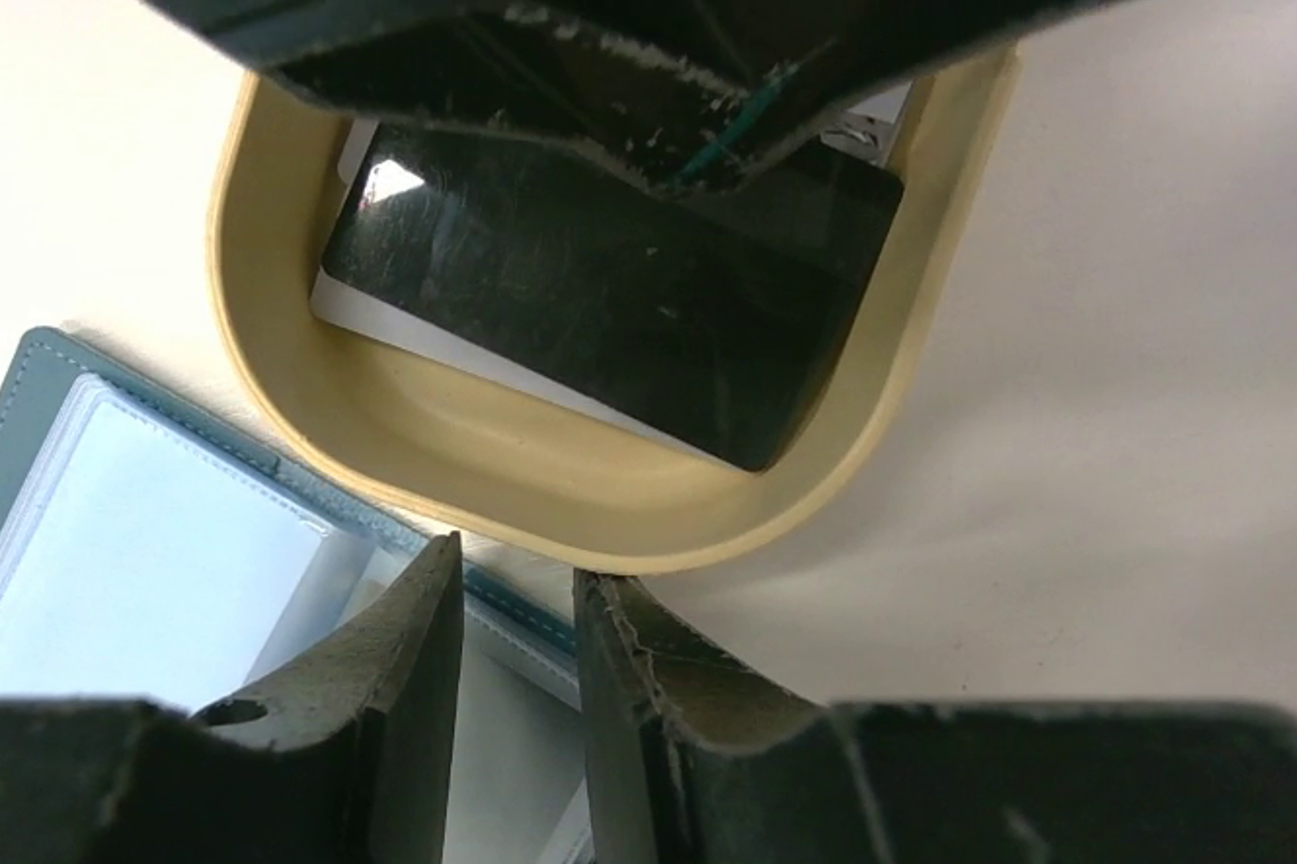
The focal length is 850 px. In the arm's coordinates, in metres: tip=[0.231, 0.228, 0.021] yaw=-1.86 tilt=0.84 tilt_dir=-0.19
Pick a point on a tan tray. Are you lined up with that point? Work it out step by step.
Tan tray: at (433, 441)
Spot straight below the gripper: (522, 539)
Gap right in the picture ≈ -0.015 m
Gap up in the picture ≈ 0.019 m
Picture right, in the arm's axes = (cos(yaw), sin(yaw)) = (cos(-1.86), sin(-1.86)) = (-0.285, -0.958)
Picture up, in the arm's axes = (-sin(yaw), cos(yaw)) = (0.958, -0.285)
Move = gap right · picture right + gap up · picture up = -0.015 · (-0.285, -0.958) + 0.019 · (0.958, -0.285) = (0.022, 0.009) m
Target = tip + move = (0.231, 0.228) + (0.022, 0.009) = (0.253, 0.237) m
Distance to move = √(0.022² + 0.009²) = 0.024 m
Lined up (within 0.02 m)? 0.024 ≥ 0.02, so no
